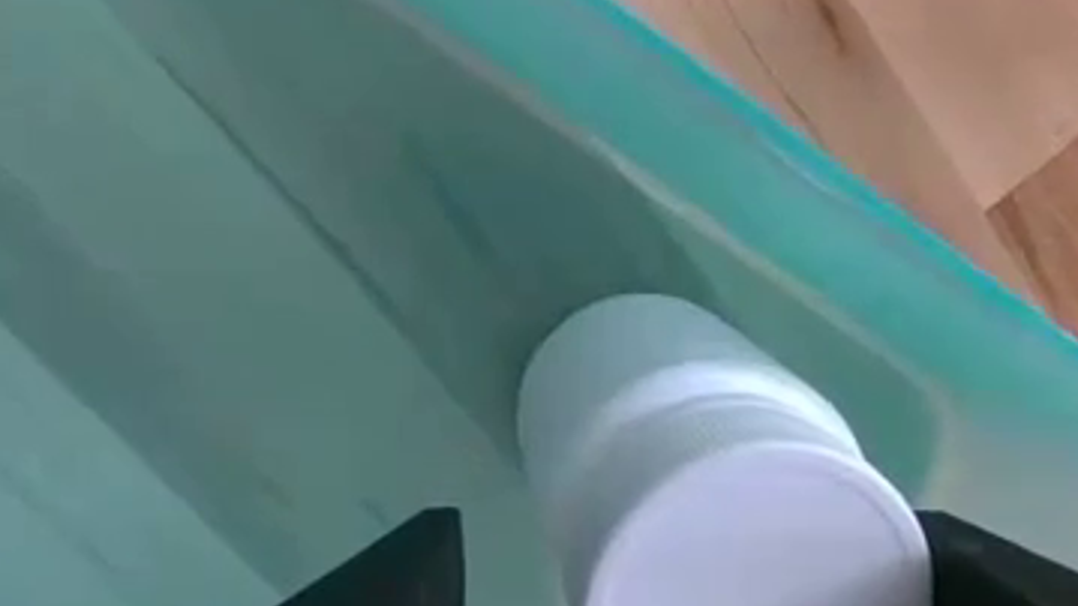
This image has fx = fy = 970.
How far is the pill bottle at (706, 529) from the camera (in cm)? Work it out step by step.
Real span ≈ 3.2 cm
Endpoints: (563, 579), (878, 471)
Span in the image = √((878 − 563)² + (579 − 471)²) = 333 px
Depth = focal length × real span ÷ span in the image = 970 × 3.2 ÷ 333 = 9.3 cm
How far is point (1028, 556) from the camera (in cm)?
9.0
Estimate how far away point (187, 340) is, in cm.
14.5
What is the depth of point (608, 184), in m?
0.149
